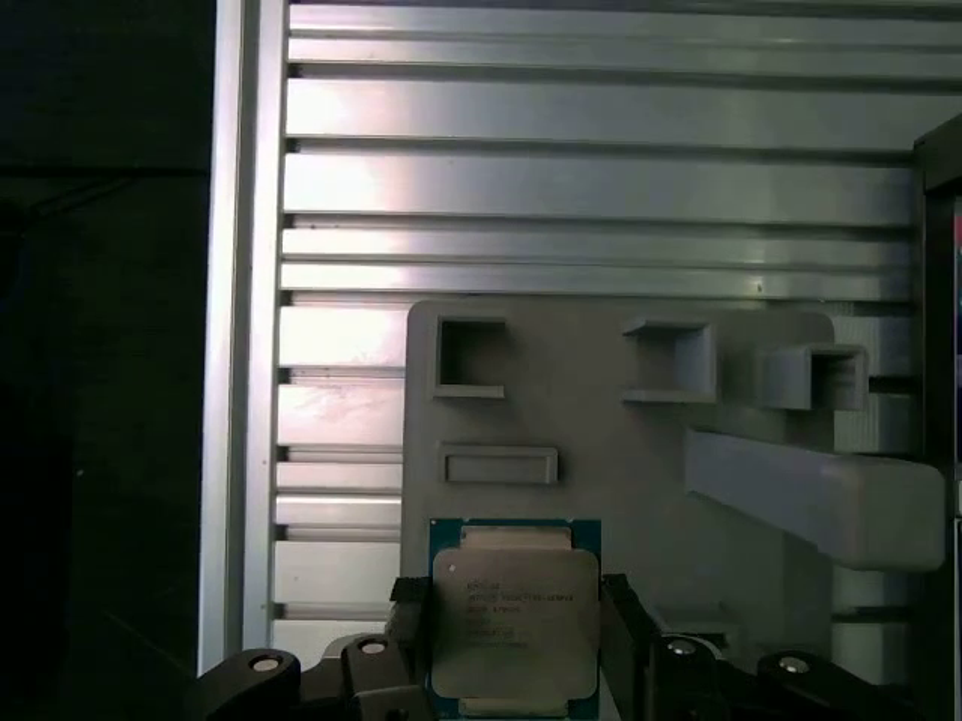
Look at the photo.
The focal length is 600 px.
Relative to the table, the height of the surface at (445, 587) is 0.15 metres.
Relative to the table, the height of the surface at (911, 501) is 0.15 metres.
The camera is 0.31 metres above the table.
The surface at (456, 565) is 0.15 metres above the table.
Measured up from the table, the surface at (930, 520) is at 0.15 metres.
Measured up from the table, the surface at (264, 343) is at 0.00 metres.
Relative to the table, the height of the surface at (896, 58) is 0.00 metres.
